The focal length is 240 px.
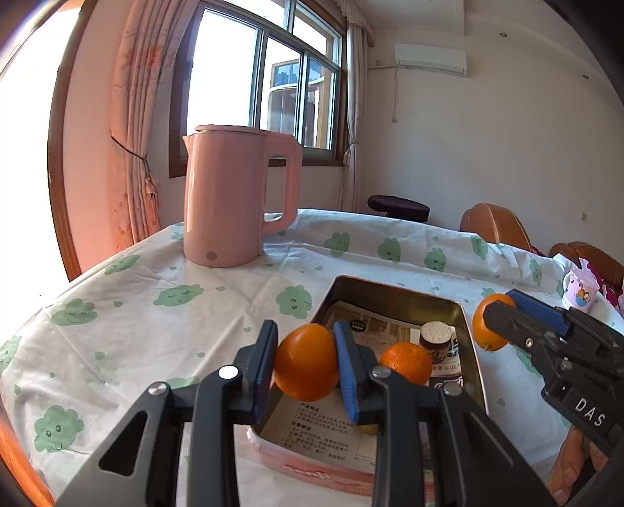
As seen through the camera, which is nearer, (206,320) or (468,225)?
(206,320)

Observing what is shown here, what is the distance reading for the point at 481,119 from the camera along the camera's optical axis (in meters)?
1.571

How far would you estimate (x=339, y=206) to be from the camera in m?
2.437

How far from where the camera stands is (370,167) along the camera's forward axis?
2405mm

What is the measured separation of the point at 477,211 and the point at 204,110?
6.308 ft

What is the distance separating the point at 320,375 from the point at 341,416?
0.087m

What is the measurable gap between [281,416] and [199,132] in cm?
35.5

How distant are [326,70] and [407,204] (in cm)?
154.5

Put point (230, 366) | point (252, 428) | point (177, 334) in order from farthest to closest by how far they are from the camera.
point (177, 334) → point (252, 428) → point (230, 366)

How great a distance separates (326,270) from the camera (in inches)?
14.44

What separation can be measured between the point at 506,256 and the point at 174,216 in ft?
4.029

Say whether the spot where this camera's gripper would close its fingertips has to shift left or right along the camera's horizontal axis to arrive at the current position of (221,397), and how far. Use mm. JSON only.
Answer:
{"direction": "left", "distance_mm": 26}

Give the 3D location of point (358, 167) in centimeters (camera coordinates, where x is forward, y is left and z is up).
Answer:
(223.5, -53.8, 101.5)

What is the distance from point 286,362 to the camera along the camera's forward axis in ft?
0.338

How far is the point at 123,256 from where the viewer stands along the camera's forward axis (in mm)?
303

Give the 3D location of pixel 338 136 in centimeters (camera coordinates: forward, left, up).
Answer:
(211.6, -33.1, 130.7)

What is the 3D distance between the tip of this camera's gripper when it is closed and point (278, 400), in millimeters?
78

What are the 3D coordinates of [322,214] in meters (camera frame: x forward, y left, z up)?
(0.461, -0.034, 0.104)

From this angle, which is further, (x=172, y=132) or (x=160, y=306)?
(x=172, y=132)

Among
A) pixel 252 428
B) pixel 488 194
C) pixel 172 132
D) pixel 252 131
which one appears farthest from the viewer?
pixel 488 194

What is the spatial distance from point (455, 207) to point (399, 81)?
4.982 feet

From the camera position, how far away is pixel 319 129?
2.015 m

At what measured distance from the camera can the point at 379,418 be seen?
0.063 meters

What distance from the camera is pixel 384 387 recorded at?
2.73 inches

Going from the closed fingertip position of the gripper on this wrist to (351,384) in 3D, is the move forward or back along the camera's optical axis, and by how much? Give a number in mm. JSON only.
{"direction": "back", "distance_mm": 57}

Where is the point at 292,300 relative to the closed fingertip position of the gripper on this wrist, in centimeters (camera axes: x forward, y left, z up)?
(16.2, 1.6, -0.7)

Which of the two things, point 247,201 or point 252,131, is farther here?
point 247,201
